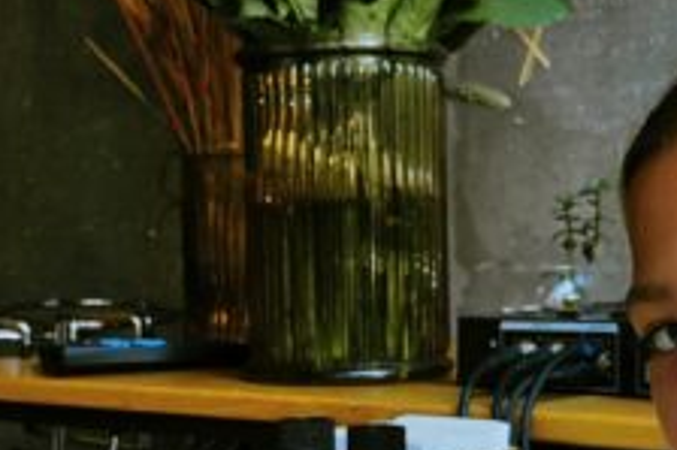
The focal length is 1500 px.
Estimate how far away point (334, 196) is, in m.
1.313
